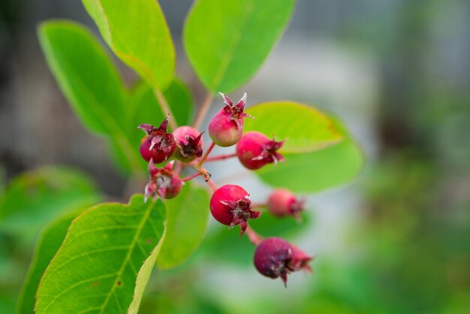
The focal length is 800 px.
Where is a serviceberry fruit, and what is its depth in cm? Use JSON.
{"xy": [279, 258], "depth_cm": 17.0}
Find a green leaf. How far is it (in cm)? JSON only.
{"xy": [88, 83], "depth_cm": 21.7}
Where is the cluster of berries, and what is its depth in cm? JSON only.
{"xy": [230, 194], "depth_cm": 15.6}
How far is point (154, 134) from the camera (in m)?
0.155
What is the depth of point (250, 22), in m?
0.203
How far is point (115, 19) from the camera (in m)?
0.172
